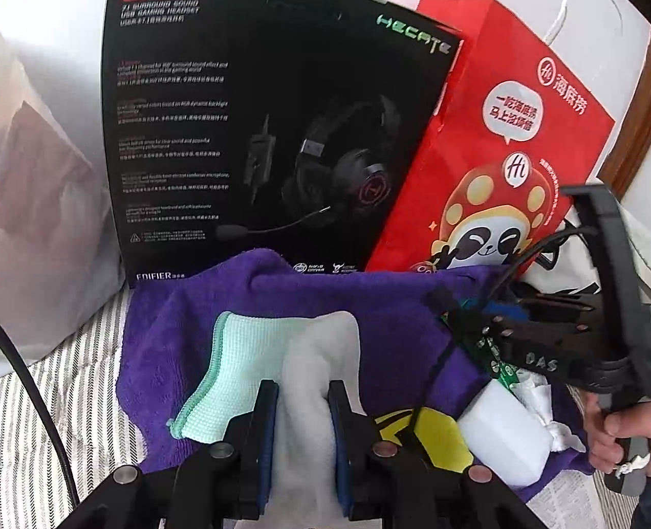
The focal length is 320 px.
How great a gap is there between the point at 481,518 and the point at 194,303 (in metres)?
0.193

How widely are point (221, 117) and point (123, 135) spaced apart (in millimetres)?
59

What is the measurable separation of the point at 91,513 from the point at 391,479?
0.072 m

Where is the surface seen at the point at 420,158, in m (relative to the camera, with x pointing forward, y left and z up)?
(0.218, -0.071, 0.080)

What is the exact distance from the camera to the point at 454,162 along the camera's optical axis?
0.222 metres

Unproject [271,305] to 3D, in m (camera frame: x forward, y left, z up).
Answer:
(0.220, 0.038, -0.029)

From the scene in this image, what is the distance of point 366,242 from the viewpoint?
0.266 metres

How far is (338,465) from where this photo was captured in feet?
0.248

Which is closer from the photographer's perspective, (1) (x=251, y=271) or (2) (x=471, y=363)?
(1) (x=251, y=271)

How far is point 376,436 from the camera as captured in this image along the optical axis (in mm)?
81

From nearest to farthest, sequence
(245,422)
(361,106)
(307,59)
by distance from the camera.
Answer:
(245,422)
(307,59)
(361,106)

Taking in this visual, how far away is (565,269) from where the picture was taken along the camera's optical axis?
31.8cm

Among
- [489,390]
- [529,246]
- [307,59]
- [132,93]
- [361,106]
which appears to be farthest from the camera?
[529,246]

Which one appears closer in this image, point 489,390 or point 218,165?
point 218,165

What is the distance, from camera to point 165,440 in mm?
126

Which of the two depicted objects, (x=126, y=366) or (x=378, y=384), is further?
(x=378, y=384)

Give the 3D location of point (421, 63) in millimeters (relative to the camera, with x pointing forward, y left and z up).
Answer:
(166, -64, 132)

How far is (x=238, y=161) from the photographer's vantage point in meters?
0.184

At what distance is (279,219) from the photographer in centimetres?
22.4

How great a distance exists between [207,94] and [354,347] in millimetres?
153

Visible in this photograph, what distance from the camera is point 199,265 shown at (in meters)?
0.228

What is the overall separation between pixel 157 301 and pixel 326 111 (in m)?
0.179

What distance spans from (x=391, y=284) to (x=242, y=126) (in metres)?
0.170
